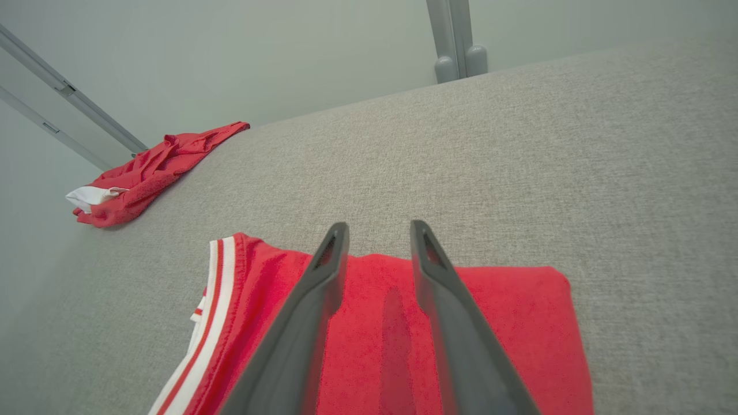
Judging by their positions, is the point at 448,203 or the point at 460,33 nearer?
the point at 448,203

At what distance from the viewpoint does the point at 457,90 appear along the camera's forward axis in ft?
0.930

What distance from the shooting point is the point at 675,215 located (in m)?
0.142

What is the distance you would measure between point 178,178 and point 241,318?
28.5 centimetres

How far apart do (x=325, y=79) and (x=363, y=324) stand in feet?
1.832

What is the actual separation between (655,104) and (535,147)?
89 millimetres

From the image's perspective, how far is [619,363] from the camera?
119 millimetres

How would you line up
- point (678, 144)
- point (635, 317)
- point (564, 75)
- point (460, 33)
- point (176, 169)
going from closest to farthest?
point (635, 317) < point (678, 144) < point (564, 75) < point (176, 169) < point (460, 33)

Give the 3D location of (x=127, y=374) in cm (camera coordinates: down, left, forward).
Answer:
(13.1, 18.9, 21.3)

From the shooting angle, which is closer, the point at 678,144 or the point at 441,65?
the point at 678,144

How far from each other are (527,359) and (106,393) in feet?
0.983

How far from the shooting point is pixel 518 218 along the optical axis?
0.560 ft

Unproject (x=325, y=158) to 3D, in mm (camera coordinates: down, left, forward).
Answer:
(-49, 43, 282)

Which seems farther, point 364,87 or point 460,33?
point 364,87

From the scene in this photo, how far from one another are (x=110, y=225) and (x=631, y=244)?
50.9 cm

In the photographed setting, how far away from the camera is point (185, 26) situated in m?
0.549

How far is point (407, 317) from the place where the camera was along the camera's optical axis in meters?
0.155

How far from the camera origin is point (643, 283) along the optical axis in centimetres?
13.1

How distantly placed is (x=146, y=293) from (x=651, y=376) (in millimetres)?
359

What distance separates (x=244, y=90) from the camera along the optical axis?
2.116 feet

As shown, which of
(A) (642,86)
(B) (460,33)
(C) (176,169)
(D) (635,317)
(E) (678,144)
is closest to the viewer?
(D) (635,317)

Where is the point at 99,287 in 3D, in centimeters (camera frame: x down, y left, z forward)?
(8.7, 29.5, 29.8)

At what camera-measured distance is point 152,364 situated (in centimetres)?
20.8
